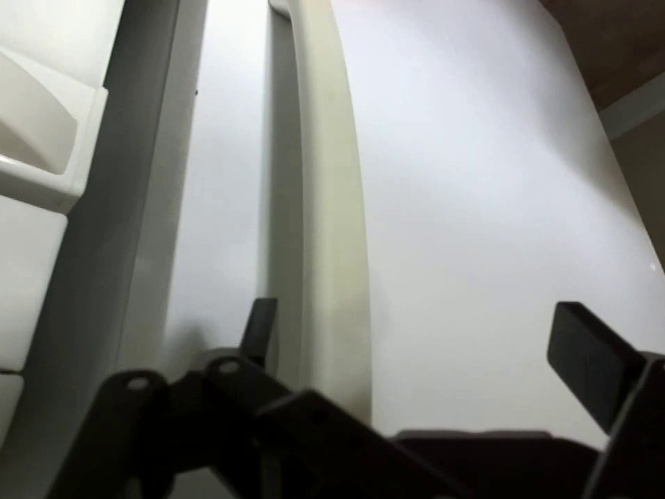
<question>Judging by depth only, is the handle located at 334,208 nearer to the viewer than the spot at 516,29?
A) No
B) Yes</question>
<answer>B)</answer>
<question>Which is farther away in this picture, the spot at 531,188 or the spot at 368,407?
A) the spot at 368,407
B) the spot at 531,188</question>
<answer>B)</answer>
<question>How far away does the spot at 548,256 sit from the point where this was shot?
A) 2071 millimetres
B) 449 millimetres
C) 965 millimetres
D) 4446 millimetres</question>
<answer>B)</answer>
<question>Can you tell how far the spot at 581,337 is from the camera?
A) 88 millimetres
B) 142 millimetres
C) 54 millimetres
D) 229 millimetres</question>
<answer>B)</answer>
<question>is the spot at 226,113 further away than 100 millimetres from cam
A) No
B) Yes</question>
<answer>B)</answer>
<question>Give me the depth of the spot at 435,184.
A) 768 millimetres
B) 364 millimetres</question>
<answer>B)</answer>
